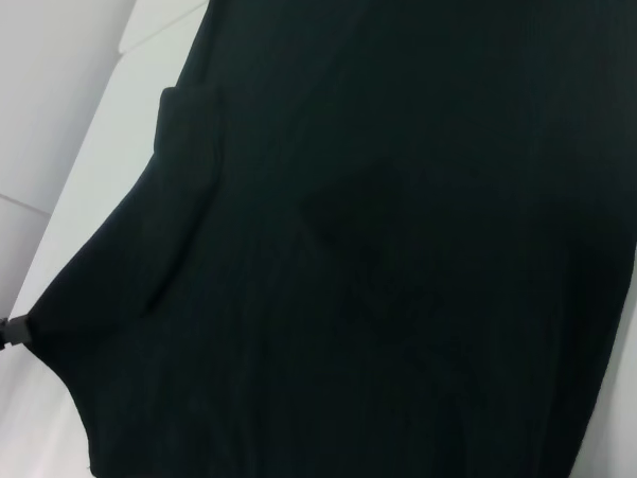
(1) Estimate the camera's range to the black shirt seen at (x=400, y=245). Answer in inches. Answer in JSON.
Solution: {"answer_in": 11.6}
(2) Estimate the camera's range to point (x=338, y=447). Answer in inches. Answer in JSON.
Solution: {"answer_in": 10.9}
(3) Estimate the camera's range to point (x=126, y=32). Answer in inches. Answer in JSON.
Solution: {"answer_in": 32.7}
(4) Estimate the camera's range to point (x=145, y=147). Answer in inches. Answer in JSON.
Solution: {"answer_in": 24.1}
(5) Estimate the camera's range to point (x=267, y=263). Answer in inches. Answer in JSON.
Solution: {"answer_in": 14.5}
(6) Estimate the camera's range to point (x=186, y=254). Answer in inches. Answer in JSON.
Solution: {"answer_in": 18.0}
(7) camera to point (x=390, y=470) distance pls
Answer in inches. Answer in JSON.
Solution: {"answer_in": 9.9}
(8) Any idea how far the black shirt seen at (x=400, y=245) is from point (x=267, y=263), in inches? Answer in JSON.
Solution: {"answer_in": 3.9}
